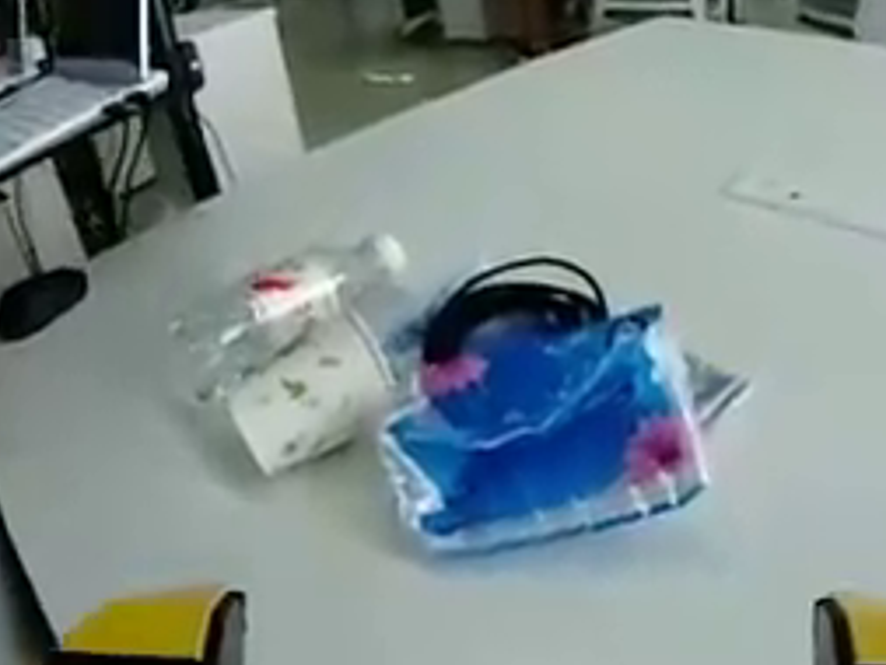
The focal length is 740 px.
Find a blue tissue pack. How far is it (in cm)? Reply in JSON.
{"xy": [541, 435], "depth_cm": 31.9}
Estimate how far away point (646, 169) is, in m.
0.67
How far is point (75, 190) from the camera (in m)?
1.74
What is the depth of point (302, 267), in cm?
46.5
